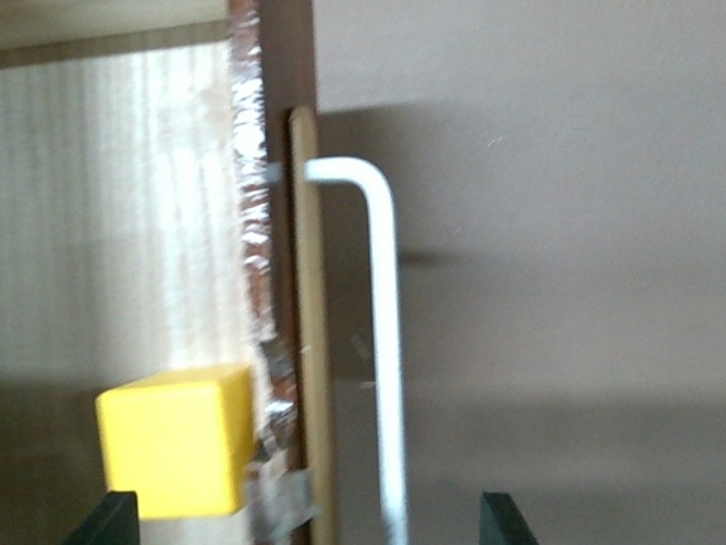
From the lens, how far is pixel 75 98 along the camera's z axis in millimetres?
246

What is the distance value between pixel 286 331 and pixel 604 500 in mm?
257

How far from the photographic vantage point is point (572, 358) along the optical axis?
1.108 ft

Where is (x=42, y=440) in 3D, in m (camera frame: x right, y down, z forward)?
(-0.145, 0.076, 0.256)

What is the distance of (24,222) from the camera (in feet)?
0.832

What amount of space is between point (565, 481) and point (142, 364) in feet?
0.817

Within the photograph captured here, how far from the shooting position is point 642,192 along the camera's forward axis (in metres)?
0.327

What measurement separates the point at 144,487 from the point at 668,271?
0.287 meters

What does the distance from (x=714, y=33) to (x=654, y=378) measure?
189mm

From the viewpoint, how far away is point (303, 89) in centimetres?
21.5

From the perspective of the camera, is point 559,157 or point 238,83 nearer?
point 238,83

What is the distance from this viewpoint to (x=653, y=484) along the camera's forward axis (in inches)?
13.00

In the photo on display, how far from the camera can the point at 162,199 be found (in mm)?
240

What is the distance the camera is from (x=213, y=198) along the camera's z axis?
236mm

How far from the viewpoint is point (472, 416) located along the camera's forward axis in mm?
351

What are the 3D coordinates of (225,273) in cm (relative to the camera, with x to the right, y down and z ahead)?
(-5.6, 0.0, 23.6)

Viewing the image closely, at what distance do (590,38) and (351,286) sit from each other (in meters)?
0.198

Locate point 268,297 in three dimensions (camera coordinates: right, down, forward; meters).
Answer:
(-0.027, 0.007, 0.167)

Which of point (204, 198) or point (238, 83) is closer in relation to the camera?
point (238, 83)

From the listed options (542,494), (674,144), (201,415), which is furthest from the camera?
(542,494)

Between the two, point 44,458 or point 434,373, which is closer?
point 44,458

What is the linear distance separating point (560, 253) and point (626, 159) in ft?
0.206

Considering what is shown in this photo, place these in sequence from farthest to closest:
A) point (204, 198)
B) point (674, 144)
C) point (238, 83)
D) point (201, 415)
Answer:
1. point (674, 144)
2. point (204, 198)
3. point (201, 415)
4. point (238, 83)
